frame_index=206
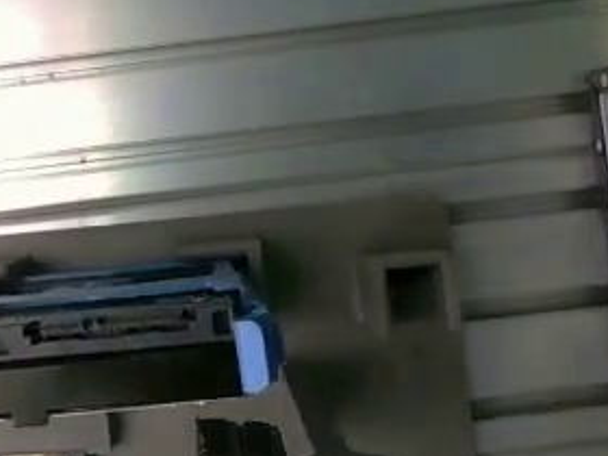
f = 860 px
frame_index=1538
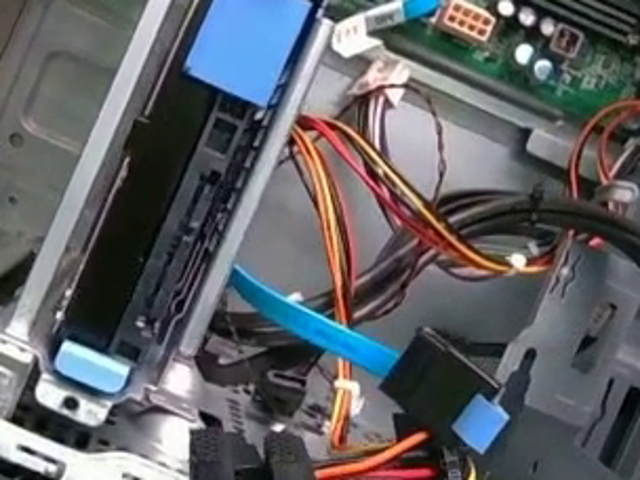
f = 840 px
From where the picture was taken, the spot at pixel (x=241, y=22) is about 0.185m away.
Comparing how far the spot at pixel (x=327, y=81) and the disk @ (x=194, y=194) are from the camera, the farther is the spot at pixel (x=327, y=81).
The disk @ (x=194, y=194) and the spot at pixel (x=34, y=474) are 0.071m apart.
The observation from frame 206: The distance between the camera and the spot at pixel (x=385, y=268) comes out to 0.318m.
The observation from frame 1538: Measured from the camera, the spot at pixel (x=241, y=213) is 0.200m away.
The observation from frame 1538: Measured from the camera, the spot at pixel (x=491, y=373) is 0.365m away.
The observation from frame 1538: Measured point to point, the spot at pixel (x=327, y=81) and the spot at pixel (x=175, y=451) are 0.186m apart.
